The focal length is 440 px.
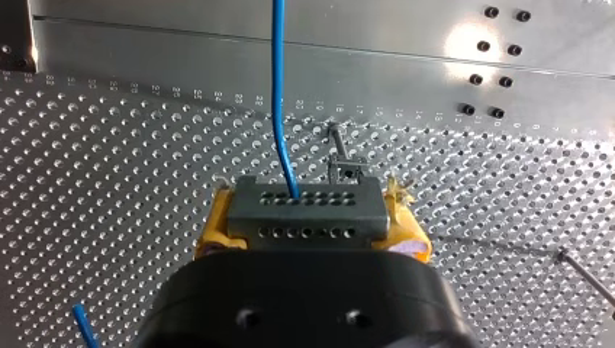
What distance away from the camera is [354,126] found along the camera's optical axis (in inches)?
17.41

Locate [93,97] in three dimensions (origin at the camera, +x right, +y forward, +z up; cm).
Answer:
(-21.0, 42.7, 8.6)

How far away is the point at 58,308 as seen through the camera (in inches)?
20.44

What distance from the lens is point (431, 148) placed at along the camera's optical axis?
17.80 inches

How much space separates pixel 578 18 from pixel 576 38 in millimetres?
18

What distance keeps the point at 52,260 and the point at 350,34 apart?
40.7 cm

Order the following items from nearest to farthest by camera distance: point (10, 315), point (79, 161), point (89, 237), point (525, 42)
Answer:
point (525, 42) < point (79, 161) < point (89, 237) < point (10, 315)

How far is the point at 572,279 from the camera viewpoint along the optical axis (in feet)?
1.69

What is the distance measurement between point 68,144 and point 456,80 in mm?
391

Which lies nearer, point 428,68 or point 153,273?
point 428,68

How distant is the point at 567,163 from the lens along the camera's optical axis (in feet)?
1.51

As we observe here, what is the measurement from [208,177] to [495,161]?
0.990 ft

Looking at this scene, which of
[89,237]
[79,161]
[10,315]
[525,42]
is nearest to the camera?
[525,42]

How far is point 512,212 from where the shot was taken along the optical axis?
48.1 centimetres

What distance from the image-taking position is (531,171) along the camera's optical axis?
1.521ft

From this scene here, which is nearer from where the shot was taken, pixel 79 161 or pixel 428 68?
pixel 428 68

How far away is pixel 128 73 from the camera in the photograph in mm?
419

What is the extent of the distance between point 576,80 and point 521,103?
2.17 inches

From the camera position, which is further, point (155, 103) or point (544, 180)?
point (544, 180)

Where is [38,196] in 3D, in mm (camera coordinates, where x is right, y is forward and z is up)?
(-287, 464, -11)

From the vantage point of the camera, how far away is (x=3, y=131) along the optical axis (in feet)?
1.43

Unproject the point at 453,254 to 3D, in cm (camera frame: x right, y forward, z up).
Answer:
(16.5, 50.2, -7.8)

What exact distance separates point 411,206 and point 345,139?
0.11 meters
